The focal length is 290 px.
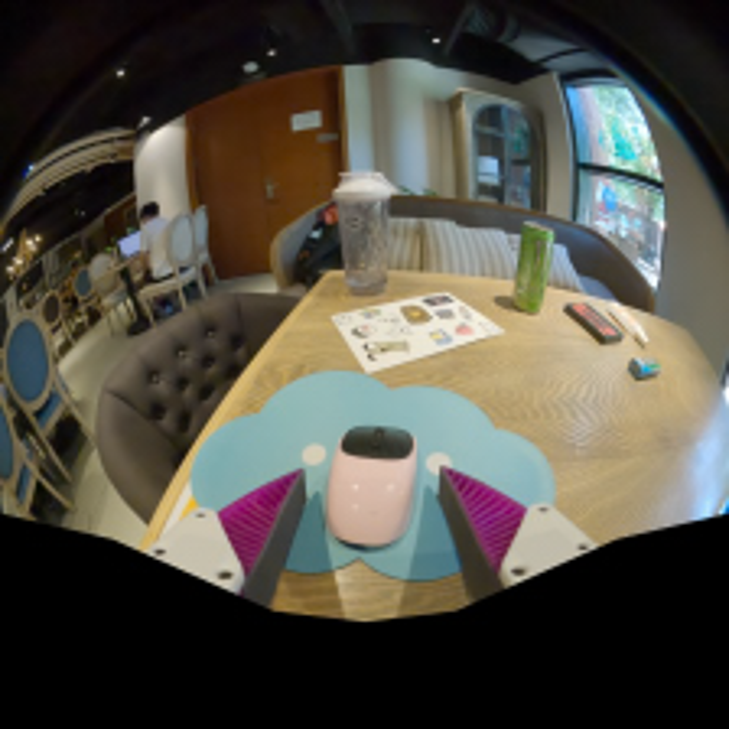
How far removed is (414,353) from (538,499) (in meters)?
0.224

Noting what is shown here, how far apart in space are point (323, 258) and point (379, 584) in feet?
3.862

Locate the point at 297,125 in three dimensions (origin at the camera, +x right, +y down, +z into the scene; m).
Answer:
(-0.689, -2.446, 2.058)

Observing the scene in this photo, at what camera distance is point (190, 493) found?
201 mm

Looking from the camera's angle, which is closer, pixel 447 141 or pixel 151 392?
pixel 151 392

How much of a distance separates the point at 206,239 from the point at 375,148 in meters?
1.976

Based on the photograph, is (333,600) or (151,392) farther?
(151,392)

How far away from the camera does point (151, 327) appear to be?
205.3 centimetres

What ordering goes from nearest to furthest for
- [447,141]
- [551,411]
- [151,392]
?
[551,411]
[151,392]
[447,141]

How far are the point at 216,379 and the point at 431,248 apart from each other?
981mm

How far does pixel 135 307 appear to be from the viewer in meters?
2.039

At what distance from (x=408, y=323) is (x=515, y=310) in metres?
0.199

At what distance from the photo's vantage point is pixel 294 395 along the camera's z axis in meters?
0.298

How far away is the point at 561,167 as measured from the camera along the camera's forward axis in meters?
1.482

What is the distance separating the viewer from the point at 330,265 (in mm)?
1132

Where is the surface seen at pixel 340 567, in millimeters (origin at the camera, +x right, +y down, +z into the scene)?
(-17, 139, 156)

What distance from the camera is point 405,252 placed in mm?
1219

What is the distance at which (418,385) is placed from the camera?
29.8 centimetres

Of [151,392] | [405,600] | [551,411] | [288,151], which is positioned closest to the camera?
[405,600]

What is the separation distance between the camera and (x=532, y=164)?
1.810 meters

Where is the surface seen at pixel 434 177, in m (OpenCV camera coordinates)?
(0.664, -1.781, 2.235)

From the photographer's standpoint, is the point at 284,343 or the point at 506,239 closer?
the point at 284,343

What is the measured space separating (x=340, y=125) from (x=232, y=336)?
2.724 metres
